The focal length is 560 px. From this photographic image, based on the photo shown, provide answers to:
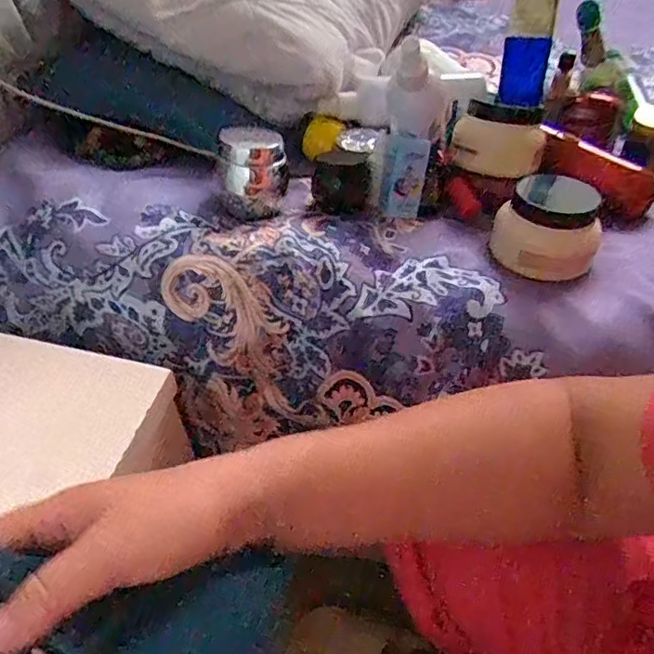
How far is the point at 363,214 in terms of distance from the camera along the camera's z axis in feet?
1.703

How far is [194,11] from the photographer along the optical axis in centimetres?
54.5

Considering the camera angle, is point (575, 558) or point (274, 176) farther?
point (274, 176)

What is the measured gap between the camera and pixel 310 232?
489 millimetres

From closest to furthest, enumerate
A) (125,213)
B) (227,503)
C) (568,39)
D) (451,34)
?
1. (227,503)
2. (125,213)
3. (568,39)
4. (451,34)

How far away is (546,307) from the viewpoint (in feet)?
1.469

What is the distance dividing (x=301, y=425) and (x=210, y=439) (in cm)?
9.1

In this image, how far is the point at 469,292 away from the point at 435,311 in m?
0.034

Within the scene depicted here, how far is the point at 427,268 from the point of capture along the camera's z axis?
0.471 metres

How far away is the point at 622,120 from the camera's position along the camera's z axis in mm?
653

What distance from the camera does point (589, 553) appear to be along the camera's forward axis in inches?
12.45

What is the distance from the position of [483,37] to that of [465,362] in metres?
0.670

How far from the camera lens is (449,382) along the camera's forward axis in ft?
1.468

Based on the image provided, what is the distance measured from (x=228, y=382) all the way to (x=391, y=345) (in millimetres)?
143

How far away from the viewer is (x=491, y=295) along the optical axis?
17.78 inches

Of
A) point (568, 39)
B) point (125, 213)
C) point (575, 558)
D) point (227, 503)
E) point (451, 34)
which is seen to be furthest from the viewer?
point (451, 34)

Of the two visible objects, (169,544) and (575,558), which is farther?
(575,558)

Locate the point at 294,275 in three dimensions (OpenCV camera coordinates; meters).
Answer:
(-0.026, -0.042, 0.456)

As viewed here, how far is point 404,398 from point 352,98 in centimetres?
31.8

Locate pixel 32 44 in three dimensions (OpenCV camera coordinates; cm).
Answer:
(-30.2, -29.0, 57.5)

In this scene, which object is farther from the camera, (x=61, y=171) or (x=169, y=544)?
(x=61, y=171)

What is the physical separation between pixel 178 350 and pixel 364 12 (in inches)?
18.56

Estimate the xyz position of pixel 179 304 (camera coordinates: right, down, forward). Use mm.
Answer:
(-121, -19, 461)
